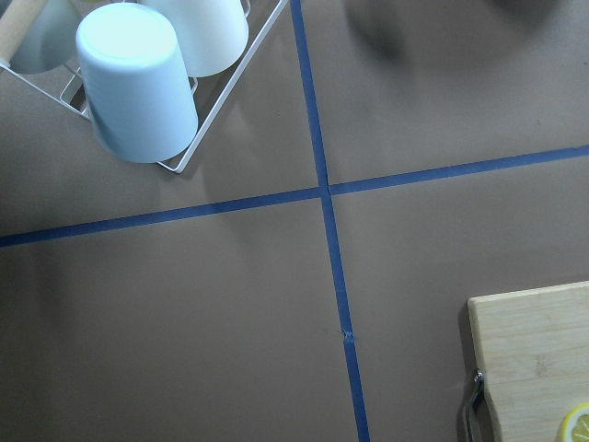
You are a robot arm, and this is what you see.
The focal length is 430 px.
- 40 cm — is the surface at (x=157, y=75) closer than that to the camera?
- yep
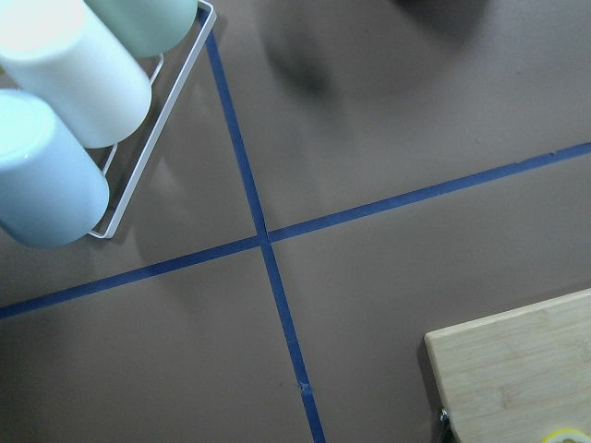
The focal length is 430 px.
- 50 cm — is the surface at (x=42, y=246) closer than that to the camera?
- yep
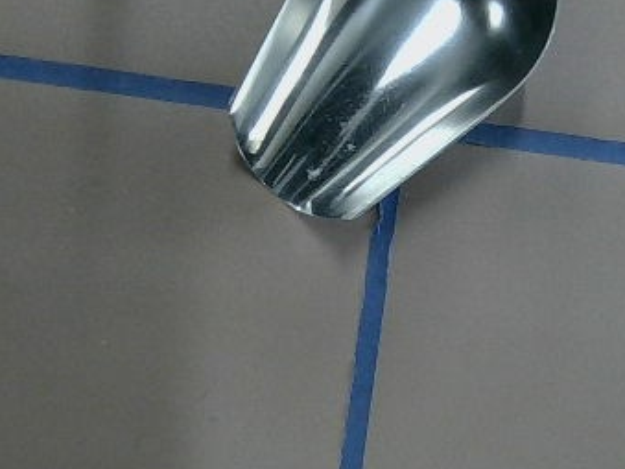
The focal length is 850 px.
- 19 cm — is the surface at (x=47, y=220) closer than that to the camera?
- nope
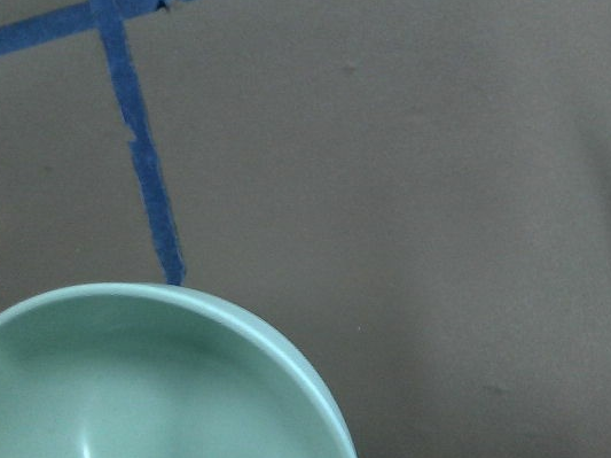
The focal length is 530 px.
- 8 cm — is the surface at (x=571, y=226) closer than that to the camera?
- nope
